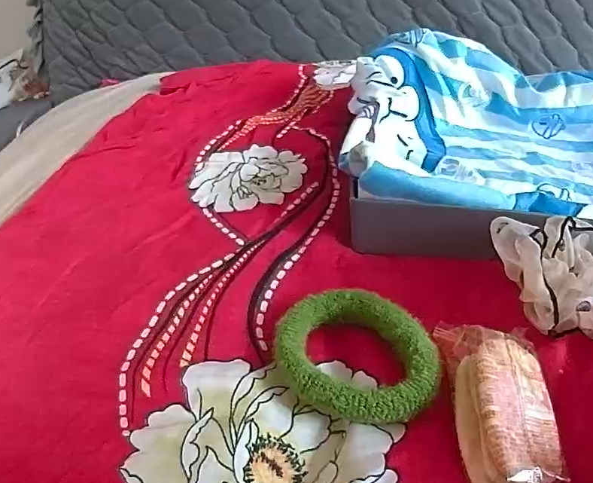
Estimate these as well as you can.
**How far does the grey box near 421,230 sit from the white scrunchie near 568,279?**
10.1 cm.

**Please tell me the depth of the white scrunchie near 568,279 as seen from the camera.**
18.8 cm.

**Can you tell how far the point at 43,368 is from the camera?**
21.5 cm.

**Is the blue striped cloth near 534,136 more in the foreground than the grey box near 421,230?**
No.

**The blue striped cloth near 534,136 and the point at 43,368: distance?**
45.8 cm.

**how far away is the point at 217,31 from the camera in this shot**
65.5 cm.

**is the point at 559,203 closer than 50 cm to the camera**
Yes.

